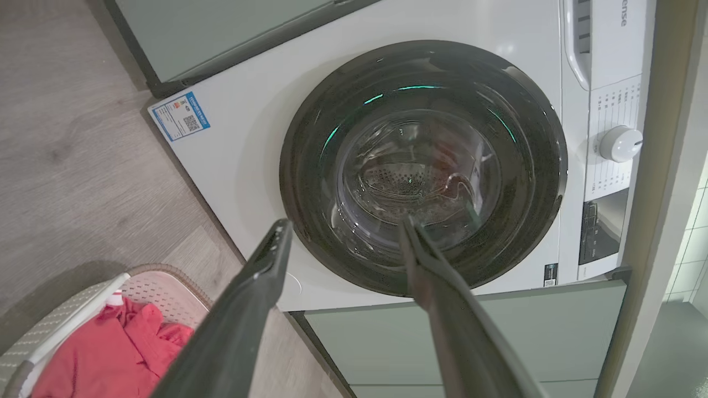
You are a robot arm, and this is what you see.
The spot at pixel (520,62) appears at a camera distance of 37.0 cm.
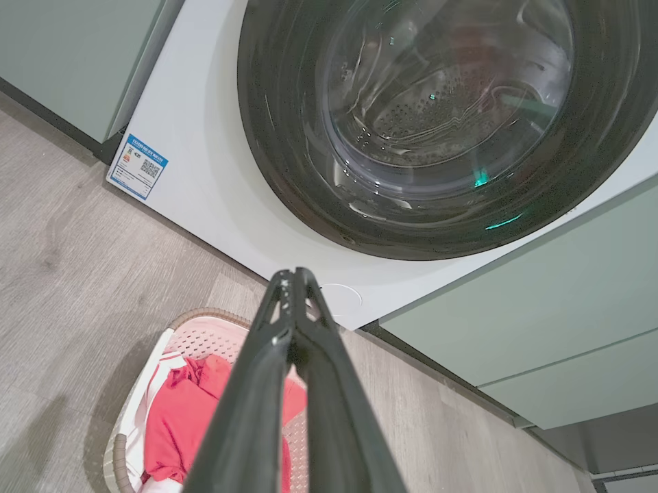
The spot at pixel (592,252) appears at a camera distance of 60.7 cm.
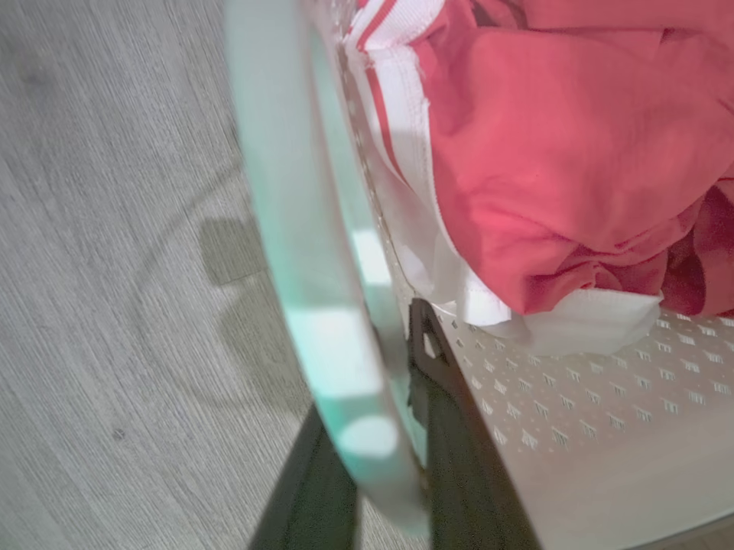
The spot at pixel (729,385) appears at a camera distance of 13.2 cm.
